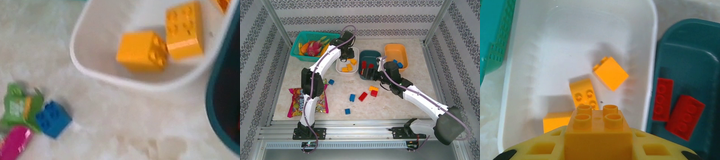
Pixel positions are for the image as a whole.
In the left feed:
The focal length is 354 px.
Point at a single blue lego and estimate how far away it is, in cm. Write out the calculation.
Position in the image: (54, 117)
Edges: (41, 131), (64, 107)
Apparent span = sqrt((64 - 41)^2 + (131 - 107)^2) = 33 px
Real span ≈ 3.7 cm
Depth = focal length * real span / apparent span = 354 * 3.7 / 33 = 39.7 cm
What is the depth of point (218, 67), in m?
0.257
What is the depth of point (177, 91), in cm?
28.4
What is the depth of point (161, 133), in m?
0.334
